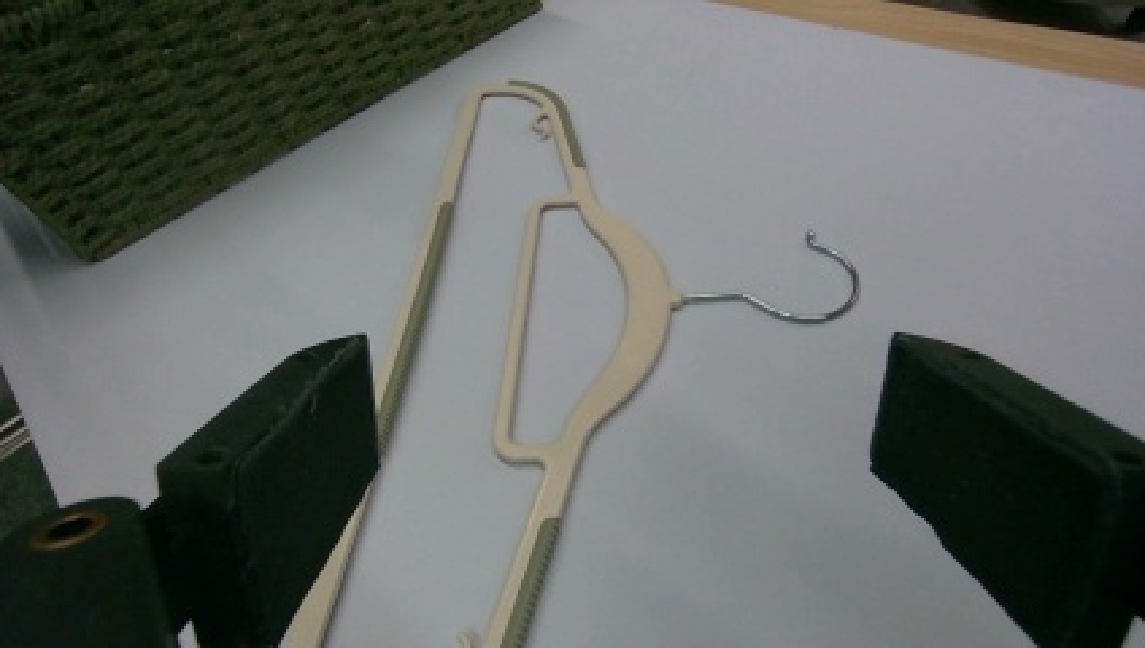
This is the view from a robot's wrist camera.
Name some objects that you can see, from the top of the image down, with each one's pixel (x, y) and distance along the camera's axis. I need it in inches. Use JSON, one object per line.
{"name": "dark green wicker basket", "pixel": [120, 120], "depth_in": 12.5}
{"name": "beige clothes hanger", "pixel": [652, 295], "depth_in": 10.3}

